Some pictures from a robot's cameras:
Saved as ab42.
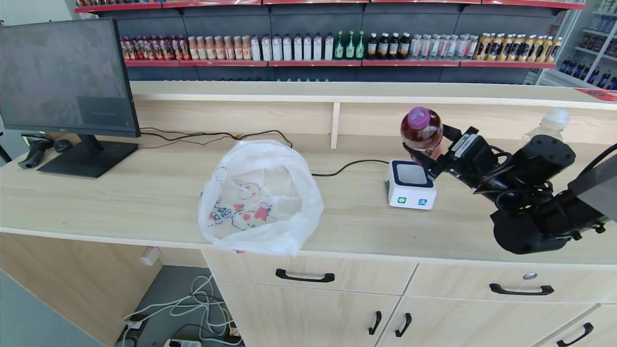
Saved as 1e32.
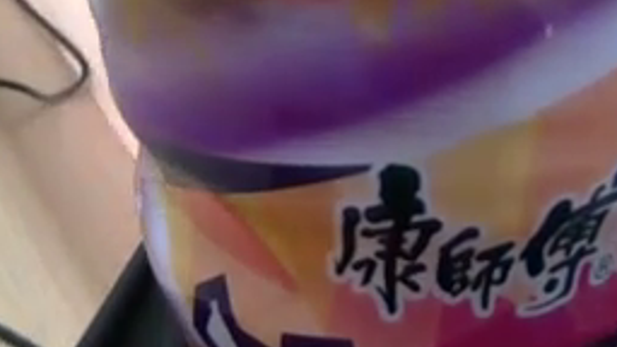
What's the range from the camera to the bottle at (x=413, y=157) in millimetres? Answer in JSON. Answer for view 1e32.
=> {"estimate_mm": 65}
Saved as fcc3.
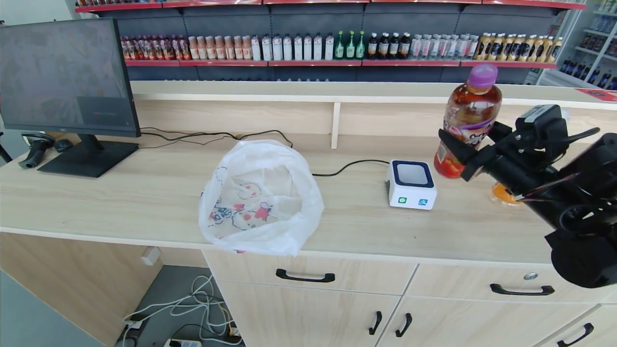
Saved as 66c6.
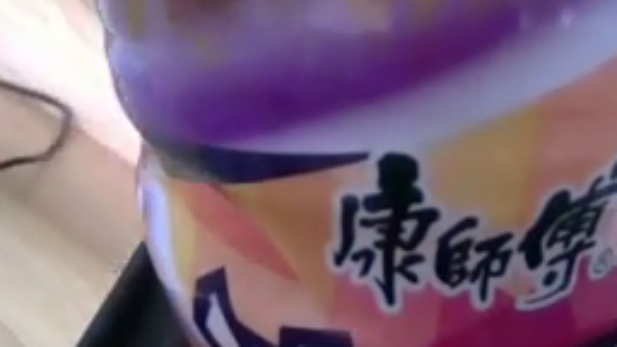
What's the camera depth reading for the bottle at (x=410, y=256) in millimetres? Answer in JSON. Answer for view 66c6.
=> {"estimate_mm": 71}
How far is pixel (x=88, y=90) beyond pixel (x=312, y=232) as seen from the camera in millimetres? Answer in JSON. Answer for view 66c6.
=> {"estimate_mm": 549}
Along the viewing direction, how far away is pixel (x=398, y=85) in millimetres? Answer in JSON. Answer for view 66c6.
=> {"estimate_mm": 62}
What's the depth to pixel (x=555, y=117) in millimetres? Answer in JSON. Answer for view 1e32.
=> {"estimate_mm": 62}
